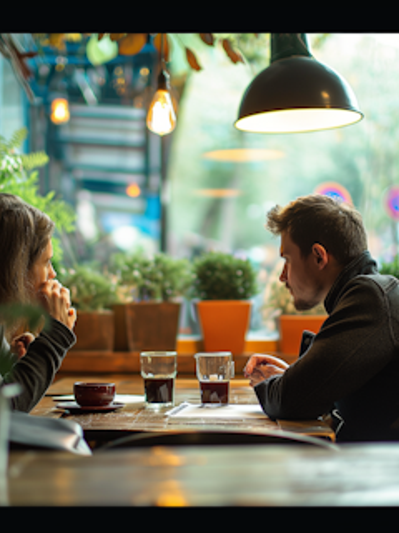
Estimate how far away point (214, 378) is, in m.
2.088
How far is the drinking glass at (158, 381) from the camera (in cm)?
210.2
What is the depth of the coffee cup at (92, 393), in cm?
202.3
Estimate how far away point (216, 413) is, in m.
1.954
